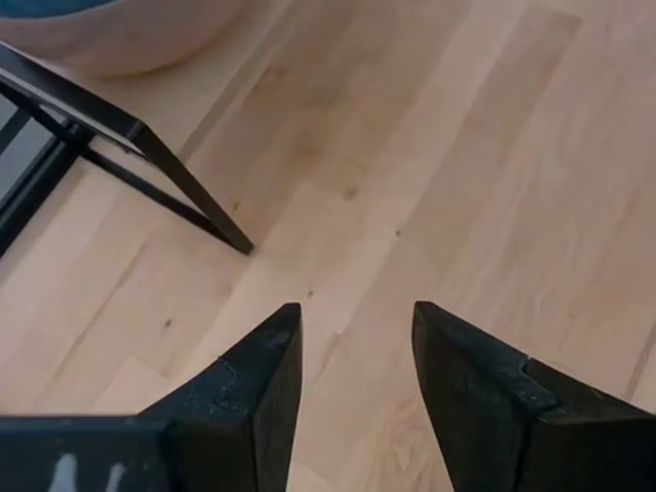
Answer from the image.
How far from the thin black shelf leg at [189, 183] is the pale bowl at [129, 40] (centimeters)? 7.8 centimetres
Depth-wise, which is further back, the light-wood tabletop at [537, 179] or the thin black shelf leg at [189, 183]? the light-wood tabletop
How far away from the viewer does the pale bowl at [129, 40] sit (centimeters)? 19.9 centimetres
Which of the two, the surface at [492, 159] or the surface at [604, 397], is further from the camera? the surface at [492, 159]
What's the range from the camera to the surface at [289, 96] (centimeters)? 40.7 centimetres
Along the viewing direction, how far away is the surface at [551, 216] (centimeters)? 34.5 centimetres
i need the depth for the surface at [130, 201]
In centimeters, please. 39.2 centimetres
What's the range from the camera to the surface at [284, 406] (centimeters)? 7.9 centimetres
